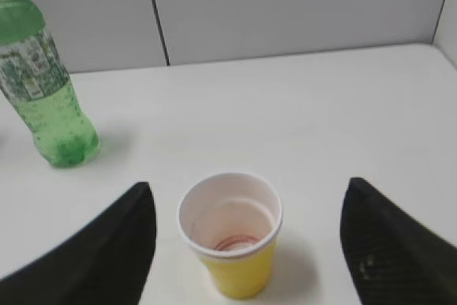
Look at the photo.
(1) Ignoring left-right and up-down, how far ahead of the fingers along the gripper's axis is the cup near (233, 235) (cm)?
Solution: 14.9
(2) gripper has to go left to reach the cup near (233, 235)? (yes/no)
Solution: Yes
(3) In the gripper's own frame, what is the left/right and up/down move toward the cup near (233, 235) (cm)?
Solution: 1.2 left, 13.0 down
